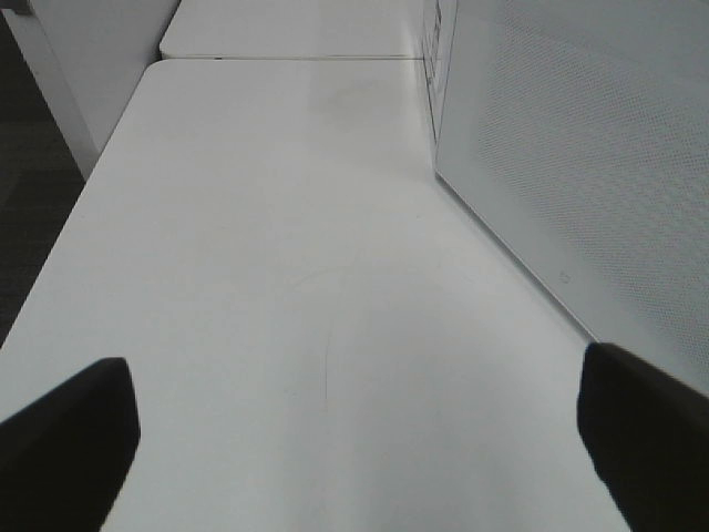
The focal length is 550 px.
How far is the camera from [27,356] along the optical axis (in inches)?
16.47

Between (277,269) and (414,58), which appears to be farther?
(414,58)

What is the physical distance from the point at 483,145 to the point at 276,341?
0.234m

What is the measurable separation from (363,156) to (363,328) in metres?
0.217

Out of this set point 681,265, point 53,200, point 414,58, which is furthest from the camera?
point 53,200

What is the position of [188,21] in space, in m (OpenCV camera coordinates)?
(-0.234, -0.315, 0.787)

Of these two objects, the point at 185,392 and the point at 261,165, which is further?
the point at 261,165

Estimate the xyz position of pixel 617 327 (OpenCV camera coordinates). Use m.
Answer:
(0.186, 0.060, 0.386)

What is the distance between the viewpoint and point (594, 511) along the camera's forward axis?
341mm

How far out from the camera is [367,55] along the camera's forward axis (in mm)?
723

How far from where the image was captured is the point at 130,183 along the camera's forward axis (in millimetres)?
553

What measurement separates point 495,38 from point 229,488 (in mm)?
357

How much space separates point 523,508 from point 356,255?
23.4cm

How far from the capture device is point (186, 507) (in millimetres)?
344

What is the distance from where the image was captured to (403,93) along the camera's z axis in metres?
0.663

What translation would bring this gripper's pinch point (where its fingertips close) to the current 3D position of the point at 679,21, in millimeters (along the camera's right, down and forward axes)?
(160, -139, 148)

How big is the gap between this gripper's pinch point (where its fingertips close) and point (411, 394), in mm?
288

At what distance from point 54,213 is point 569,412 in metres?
1.523

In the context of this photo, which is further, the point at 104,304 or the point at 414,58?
the point at 414,58

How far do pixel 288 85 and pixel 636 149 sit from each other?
1.488 feet

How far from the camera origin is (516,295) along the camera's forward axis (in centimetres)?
45.6

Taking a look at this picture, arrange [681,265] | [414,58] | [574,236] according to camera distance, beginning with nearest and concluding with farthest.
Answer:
[681,265] < [574,236] < [414,58]

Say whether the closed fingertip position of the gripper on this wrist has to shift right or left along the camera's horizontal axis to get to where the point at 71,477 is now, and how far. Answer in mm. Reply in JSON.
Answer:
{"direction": "left", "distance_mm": 49}

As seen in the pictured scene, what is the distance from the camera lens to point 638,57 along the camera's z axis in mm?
296

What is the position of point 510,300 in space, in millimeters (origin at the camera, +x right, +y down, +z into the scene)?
(130, 49, 452)

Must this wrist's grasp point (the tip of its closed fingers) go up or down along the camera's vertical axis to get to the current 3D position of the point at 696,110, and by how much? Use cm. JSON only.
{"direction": "up", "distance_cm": 9.8}

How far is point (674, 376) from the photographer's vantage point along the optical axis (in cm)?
34.9
